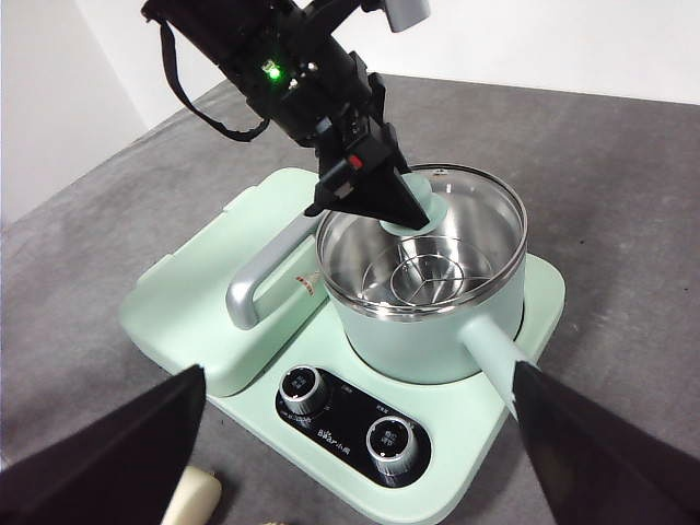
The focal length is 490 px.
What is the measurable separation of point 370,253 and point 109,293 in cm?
39.7

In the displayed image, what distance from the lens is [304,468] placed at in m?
0.358

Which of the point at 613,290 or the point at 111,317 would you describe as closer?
the point at 613,290

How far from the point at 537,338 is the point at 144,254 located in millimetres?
511

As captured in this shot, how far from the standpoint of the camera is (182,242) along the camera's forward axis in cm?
66.2

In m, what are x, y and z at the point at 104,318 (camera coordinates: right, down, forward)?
(-0.302, 0.069, 0.588)

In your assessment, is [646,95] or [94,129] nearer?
[646,95]

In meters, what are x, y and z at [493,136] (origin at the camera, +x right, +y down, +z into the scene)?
(0.185, -0.172, 0.678)

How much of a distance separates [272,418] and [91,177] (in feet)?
2.176

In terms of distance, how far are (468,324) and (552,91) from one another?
1.755 ft

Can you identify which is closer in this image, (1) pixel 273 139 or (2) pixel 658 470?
(2) pixel 658 470

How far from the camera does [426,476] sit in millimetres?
329

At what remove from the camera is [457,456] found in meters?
0.334

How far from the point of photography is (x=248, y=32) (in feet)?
0.865

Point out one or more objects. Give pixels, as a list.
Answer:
- wire rack [429, 275]

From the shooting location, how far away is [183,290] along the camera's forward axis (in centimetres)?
46.1

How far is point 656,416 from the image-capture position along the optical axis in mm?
376

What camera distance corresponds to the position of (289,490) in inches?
15.65
